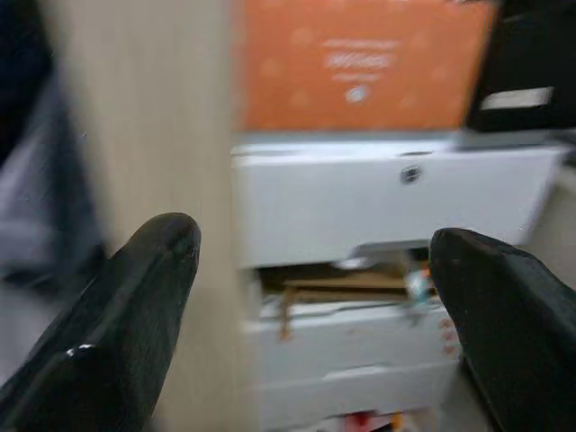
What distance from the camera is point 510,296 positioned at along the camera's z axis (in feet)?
0.224

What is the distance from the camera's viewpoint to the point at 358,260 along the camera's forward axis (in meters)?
0.553

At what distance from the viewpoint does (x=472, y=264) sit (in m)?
0.082

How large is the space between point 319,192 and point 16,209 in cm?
31.3

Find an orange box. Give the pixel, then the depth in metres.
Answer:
[361, 63], 0.410 metres

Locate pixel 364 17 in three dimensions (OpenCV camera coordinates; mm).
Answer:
(79, -214, 387)

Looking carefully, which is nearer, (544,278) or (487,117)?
(544,278)

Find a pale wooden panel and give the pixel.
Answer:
(135,109)

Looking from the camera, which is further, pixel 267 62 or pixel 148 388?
pixel 267 62

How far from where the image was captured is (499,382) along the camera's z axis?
7.1 cm

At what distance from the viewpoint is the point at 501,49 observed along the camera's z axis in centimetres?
41.4

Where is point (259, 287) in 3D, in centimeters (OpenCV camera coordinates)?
(-4.7, 10.6, 56.6)

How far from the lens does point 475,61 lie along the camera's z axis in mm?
434

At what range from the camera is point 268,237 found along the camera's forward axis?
0.487m

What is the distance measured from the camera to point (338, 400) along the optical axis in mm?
760

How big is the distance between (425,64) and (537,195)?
0.288 meters

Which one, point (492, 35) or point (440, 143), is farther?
point (440, 143)

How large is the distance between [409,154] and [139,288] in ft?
1.499

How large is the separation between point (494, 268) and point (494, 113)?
457 millimetres
